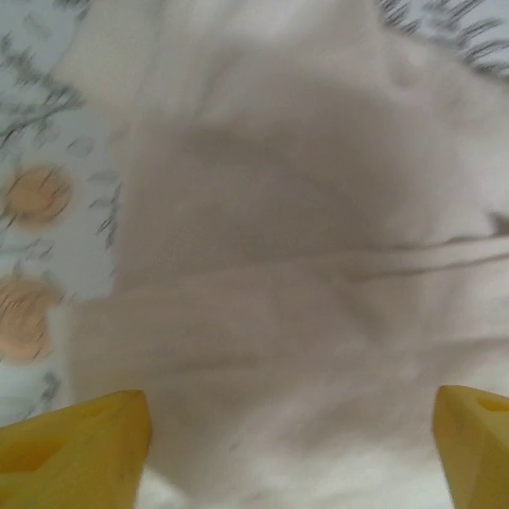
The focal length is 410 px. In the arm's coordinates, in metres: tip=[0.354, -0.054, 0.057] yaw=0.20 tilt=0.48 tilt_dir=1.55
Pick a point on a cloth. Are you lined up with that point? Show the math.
Cloth: at (312, 153)
Where the gripper would land: (281, 376)
Error right in the image ≈ 0.011 m
Error up in the image ≈ 0.065 m
Image right, in the arm's axes = (cos(yaw), sin(yaw)) = (cos(0.20), sin(0.20)) = (0.980, 0.199)
Image up, in the arm's axes = (-sin(yaw), cos(yaw)) = (-0.199, 0.980)
Move = error right × image right + error up × image up = 0.011 × (0.980, 0.199) + 0.065 × (-0.199, 0.980) = (-0.002, 0.066) m
Goal = tip + move = (0.354, -0.054) + (-0.002, 0.066) = (0.352, 0.012) m
Distance to move = √((-0.002)² + 0.066²) = 0.066 m
Lined up (within 0.02 m)? 0.066 ≥ 0.02, so no
